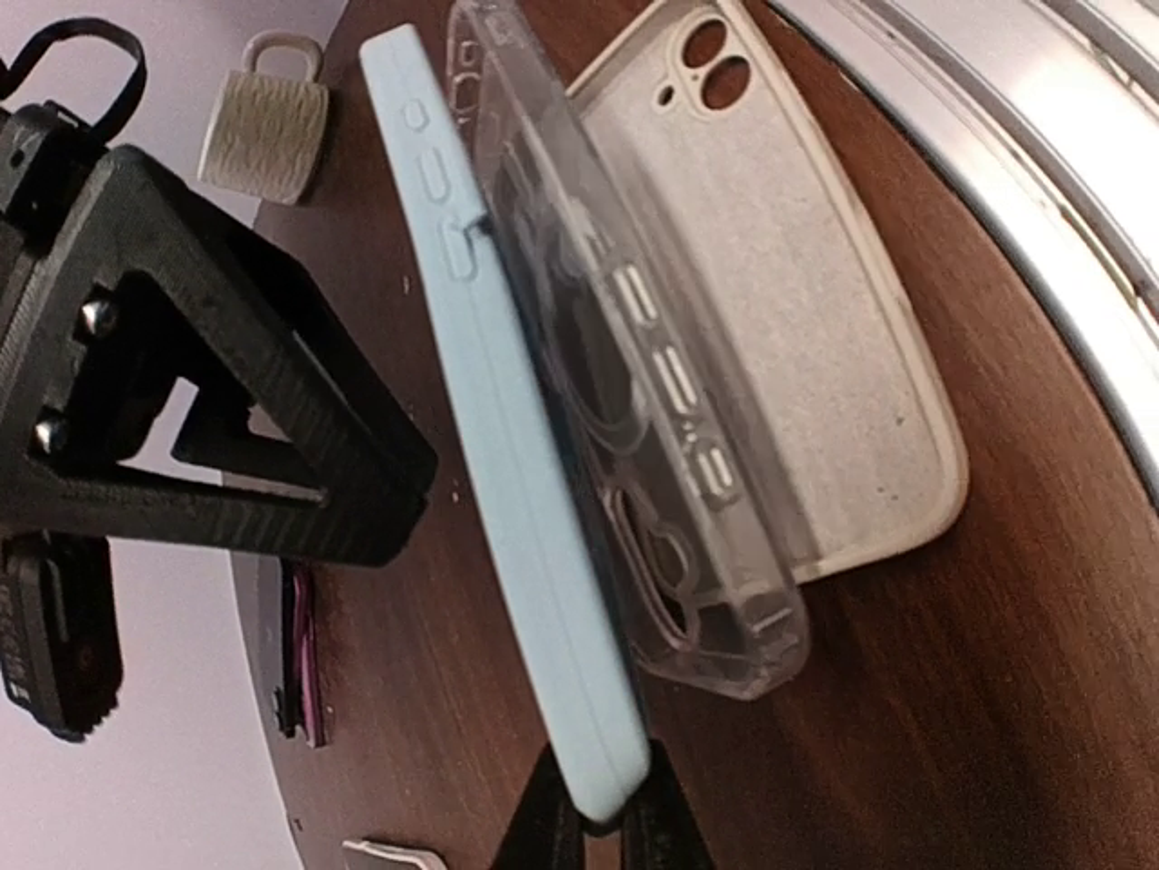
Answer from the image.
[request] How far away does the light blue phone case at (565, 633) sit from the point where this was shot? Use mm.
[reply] Around 73 millimetres
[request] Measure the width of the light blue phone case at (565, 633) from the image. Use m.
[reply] Around 0.012 metres
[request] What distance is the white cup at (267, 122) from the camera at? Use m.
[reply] Around 0.345 metres
